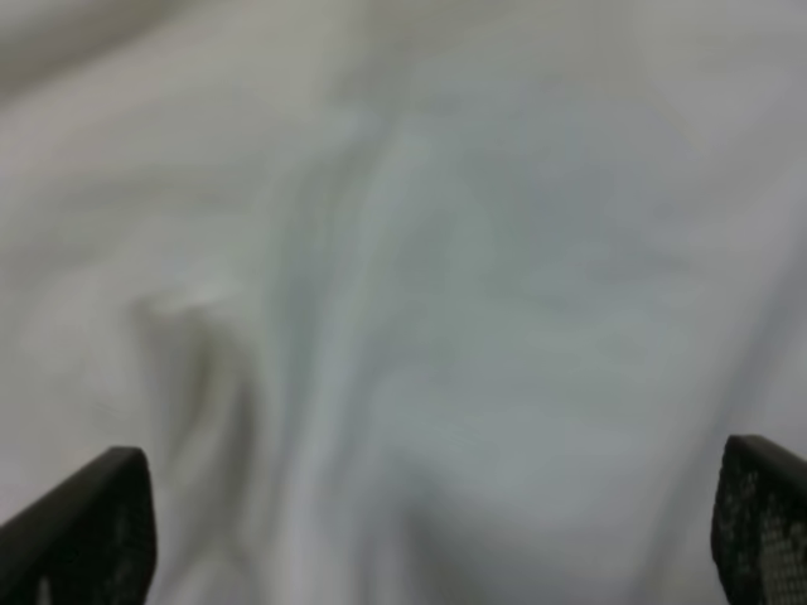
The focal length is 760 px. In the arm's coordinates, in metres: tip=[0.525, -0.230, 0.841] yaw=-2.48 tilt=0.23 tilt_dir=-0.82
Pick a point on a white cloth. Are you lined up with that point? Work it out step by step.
White cloth: pixel (426, 284)
Spot straight below the gripper: (424, 377)
Error right in the image: about 0.001 m
Error up in the image: about 0.024 m
Image right, in the arm's axes = (cos(yaw), sin(yaw)) = (cos(-2.48), sin(-2.48)) = (-0.789, -0.614)
Image up, in the arm's axes = (-sin(yaw), cos(yaw)) = (0.614, -0.789)
Move = error right * image right + error up * image up = 0.001 * (-0.789, -0.614) + 0.024 * (0.614, -0.789) = (0.014, -0.020) m
Target = tip + move = (0.525, -0.230) + (0.014, -0.020) = (0.539, -0.250) m
Distance to move = sqrt(0.014^2 + (-0.020)^2) = 0.024 m
Lined up (within 0.02 m)? 0.024 >= 0.02, so no
